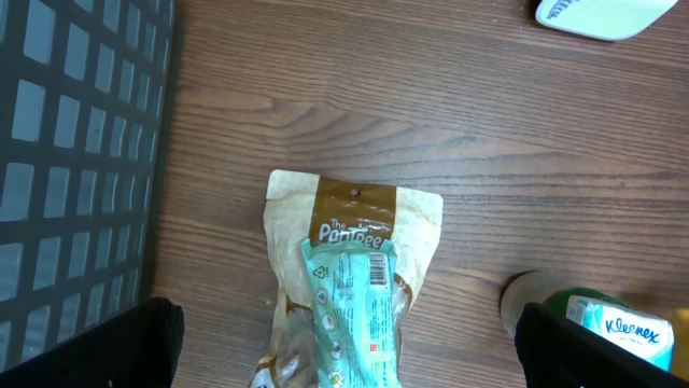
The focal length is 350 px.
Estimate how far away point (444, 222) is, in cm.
31.3
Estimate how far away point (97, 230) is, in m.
0.211
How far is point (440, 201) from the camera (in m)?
0.313
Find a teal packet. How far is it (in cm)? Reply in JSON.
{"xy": [350, 268], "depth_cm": 26.5}
